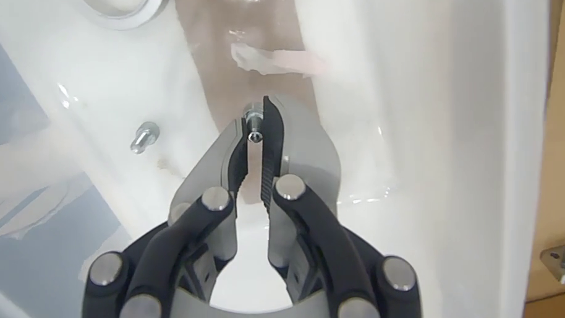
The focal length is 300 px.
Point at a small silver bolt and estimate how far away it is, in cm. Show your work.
Location: (147, 134)
Edge pixels: (131, 150), (156, 125)
Span in the image = √((156 - 131)² + (150 - 125)²) = 35 px
Real span ≈ 2.1 cm
Distance from the camera = focal length · real span / span in the image = 300 · 2.1 / 35 = 18.0 cm
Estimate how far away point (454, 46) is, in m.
0.154
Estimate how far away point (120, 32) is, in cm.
15.2
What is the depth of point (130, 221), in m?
0.215
